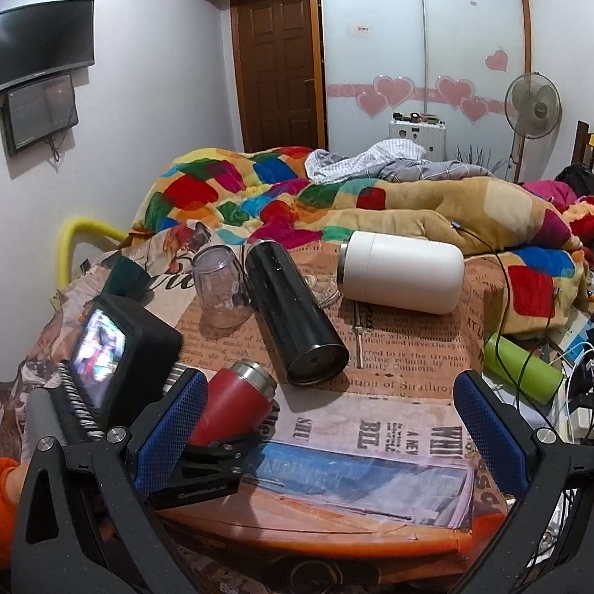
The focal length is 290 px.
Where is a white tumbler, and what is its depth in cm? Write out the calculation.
Location: (380, 269)
Opposite edges: (338, 262), (462, 282)
Span in pixels = sqrt((462 - 338)^2 + (282 - 262)^2) = 126 px
Actual span ≈ 13.9 cm
Distance = focal length * actual span / span in pixels = 290 * 13.9 / 126 = 32.0 cm
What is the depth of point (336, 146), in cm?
200.4
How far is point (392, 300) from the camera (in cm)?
32.4
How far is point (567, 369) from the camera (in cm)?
45.7
